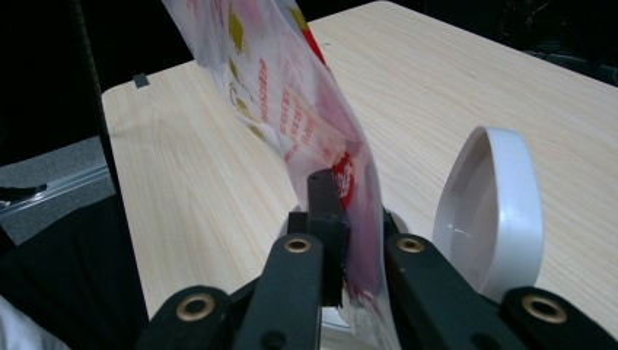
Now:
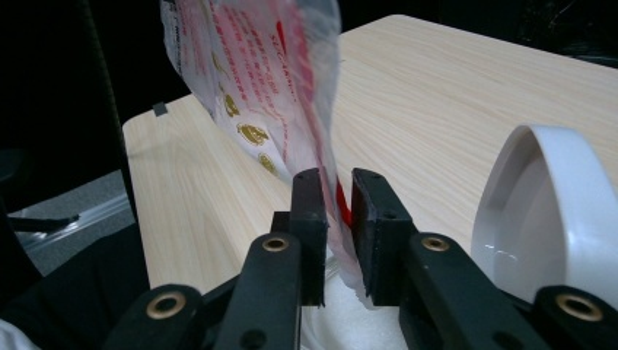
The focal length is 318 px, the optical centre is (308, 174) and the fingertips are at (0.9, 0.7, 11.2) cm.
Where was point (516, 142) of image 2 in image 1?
[474, 141]
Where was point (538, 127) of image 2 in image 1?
[492, 129]
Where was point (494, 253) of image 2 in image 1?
[452, 231]
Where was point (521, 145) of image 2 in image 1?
[477, 144]
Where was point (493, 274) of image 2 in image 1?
[450, 249]
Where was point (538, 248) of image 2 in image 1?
[486, 228]
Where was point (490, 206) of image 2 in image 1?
[451, 192]
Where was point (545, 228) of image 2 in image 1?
[492, 212]
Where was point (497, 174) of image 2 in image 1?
[458, 166]
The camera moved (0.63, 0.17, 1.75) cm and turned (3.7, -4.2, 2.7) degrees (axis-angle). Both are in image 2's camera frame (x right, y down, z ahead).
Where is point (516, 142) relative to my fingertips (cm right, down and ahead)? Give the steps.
Same point in image 1: (474, 141)
Lens distortion: small, but there's too little parallax to triangulate reliably
Depth ~ 10.9 cm
Right of the camera = (x - centre x) * depth / focal length = (516 - 308) * 10.9 / 318 = 7.1 cm
Down from the camera = (y - centre y) * depth / focal length = (142 - 174) * 10.9 / 318 = -1.1 cm
Offset = (right, down, depth) - fingertips = (7.1, -1.1, 10.9) - (0.9, 0.7, 11.2) = (6.2, -1.8, -0.3) cm
If I closed now, would that point be between the fingertips? no
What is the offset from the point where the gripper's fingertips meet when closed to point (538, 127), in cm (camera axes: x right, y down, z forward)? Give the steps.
Same point in image 1: (492, 129)
Lens distortion: small
Corrected for the turn = (492, 129) rotated by (-3.7, 4.2, -2.7) degrees = (521, 139)
Disparity in x = 521 - 538 = -17 px
Pixels from centre = 521 - 308 = 213 px
Depth = (focal length * move right - pixels from centre * move ahead) / disparity = (318 * 0.63 - 213 * 1.75) / (-17) = (200.34 - 372.75) / (-17) = -172.41 / (-17) = 10.1 cm
Right of the camera = (x - centre x) * depth / focal length = (538 - 308) * 10.1 / 318 = 7.3 cm
Down from the camera = (y - centre y) * depth / focal length = (127 - 174) * 10.1 / 318 = -1.5 cm
Offset = (right, down, depth) - fingertips = (7.3, -1.5, 10.1) - (0.9, 0.7, 11.2) = (6.4, -2.2, -1.1) cm
If I closed now, would that point be between the fingertips? no
